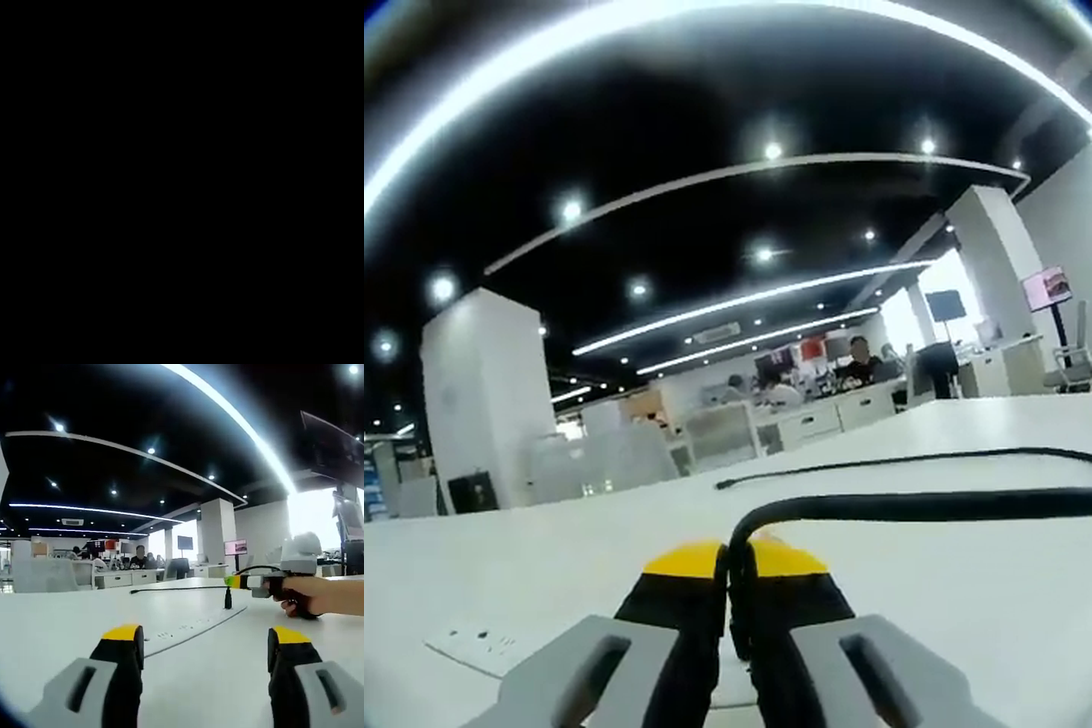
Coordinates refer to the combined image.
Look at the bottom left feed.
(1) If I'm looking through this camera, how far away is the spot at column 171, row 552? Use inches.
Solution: 253.4 in
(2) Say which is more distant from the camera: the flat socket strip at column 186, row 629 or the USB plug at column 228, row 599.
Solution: the USB plug
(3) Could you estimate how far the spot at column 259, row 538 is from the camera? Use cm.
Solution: 486.5 cm
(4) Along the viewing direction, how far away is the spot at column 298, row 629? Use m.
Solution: 0.176 m
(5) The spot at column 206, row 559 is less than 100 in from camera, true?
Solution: no
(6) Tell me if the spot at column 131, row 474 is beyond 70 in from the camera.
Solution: yes
